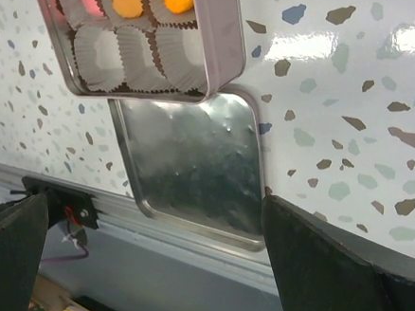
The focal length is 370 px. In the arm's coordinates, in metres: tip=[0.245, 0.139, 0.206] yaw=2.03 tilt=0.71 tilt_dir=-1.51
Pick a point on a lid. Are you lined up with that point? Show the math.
Lid: pixel (192, 162)
Spot straight below the gripper: (322, 60)
Error right in the picture ≈ -0.107 m
Error up in the picture ≈ -0.142 m
Picture right, in the arm's axes = (cos(yaw), sin(yaw)) = (cos(2.03), sin(2.03)) = (-0.443, 0.896)
Picture up, in the arm's axes = (-sin(yaw), cos(yaw)) = (-0.896, -0.443)
Move = error right × picture right + error up × picture up = -0.107 × (-0.443, 0.896) + (-0.142) × (-0.896, -0.443) = (0.175, -0.033) m
Goal = tip + move = (0.245, 0.139) + (0.175, -0.033) = (0.420, 0.106) m
Length of the move = √(0.175² + (-0.033)²) = 0.178 m
Lined up (within 0.02 m)? 0.178 ≥ 0.02, so no
